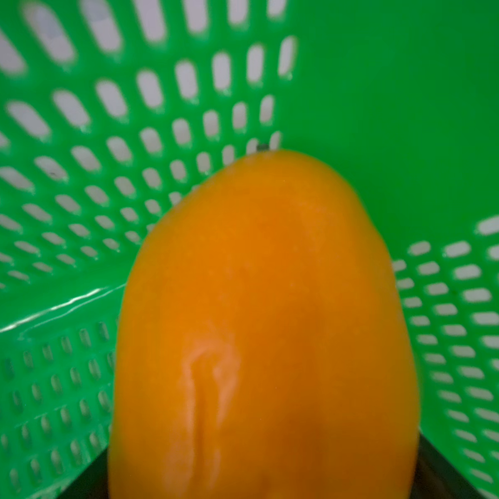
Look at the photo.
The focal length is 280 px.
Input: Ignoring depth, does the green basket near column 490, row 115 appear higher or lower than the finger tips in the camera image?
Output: higher
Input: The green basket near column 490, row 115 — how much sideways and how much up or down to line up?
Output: right by 5.0 cm, up by 8.7 cm
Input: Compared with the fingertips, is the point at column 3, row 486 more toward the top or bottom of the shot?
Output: bottom
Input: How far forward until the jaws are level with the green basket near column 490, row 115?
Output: 0.8 cm
